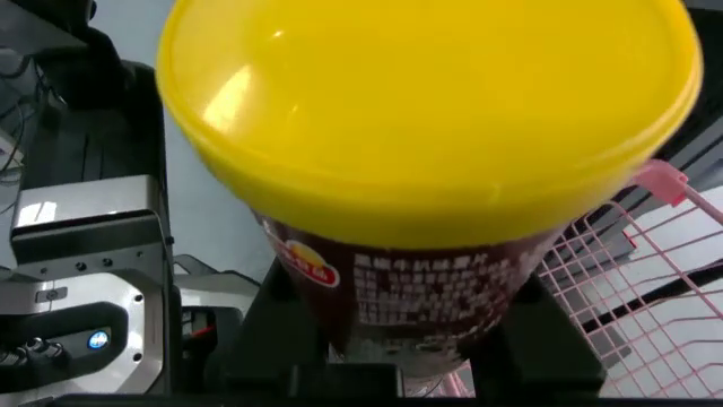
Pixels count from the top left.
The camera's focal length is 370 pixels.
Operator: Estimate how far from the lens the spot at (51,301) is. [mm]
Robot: 370
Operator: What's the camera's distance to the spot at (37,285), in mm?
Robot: 379
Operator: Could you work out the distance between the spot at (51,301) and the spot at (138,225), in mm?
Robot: 106
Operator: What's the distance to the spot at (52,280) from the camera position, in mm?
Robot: 388
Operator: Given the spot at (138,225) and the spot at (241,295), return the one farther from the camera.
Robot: spot at (241,295)
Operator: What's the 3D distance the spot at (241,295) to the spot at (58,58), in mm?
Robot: 522
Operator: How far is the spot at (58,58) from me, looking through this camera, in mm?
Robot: 420
